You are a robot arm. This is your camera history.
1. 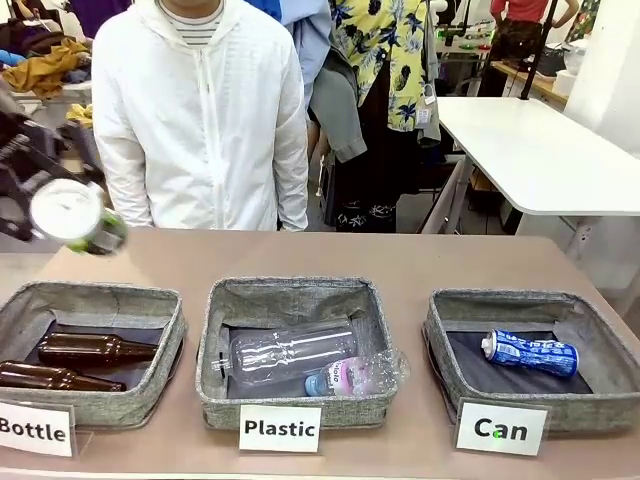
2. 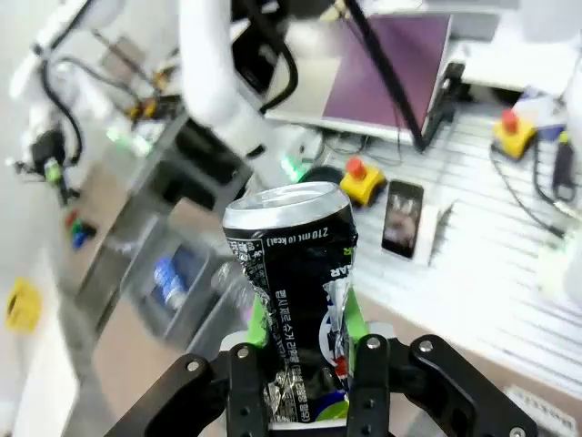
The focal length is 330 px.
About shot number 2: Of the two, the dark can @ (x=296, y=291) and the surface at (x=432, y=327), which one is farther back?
The surface at (x=432, y=327)
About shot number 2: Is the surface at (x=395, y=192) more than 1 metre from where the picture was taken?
No
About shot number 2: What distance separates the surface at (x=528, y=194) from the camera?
0.540 metres
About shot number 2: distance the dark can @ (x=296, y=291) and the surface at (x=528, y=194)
0.641 metres
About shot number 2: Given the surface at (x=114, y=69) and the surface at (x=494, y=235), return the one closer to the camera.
The surface at (x=494, y=235)
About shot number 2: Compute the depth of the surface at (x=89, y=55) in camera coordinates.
2.197 metres
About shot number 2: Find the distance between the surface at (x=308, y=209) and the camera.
0.112 metres
